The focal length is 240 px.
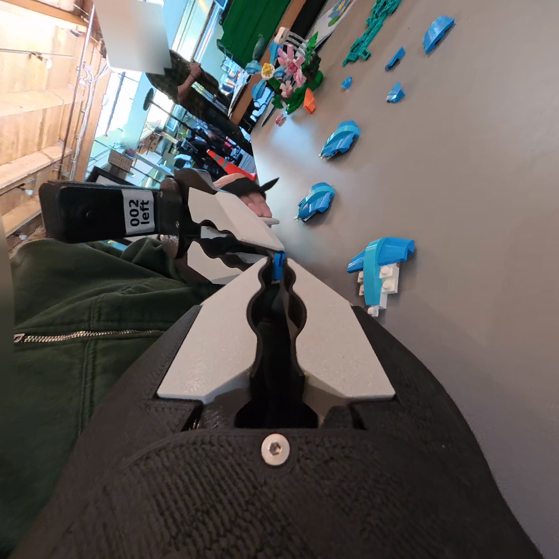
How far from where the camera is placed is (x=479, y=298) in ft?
0.36

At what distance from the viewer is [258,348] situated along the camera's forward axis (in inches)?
3.05

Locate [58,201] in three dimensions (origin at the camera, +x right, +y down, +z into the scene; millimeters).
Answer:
(-152, -53, 166)

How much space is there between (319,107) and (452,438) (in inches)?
17.89

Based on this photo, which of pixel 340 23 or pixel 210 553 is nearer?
pixel 210 553

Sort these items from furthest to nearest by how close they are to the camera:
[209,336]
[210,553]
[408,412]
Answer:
[209,336], [408,412], [210,553]

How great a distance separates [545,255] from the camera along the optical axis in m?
0.10

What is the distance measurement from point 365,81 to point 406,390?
1.162ft

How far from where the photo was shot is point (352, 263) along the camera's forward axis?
166mm

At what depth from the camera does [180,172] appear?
0.659 feet

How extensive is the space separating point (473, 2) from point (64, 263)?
0.46 m

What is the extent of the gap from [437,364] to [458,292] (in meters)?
0.04

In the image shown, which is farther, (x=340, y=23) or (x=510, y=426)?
(x=340, y=23)

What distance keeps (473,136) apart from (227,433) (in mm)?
196

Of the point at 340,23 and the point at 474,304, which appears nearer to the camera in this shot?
the point at 474,304

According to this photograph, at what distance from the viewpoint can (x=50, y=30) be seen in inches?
152.33

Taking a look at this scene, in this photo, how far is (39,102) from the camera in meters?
4.01

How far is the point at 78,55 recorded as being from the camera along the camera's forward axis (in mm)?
4713

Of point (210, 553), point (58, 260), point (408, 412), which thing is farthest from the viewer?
point (58, 260)

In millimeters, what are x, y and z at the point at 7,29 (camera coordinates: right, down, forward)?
(-3597, -3312, 3215)

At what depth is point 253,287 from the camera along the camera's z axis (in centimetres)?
10.7

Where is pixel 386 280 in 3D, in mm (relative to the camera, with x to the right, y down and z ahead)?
(63, 1, 143)

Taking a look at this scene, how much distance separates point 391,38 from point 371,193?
22.2 cm
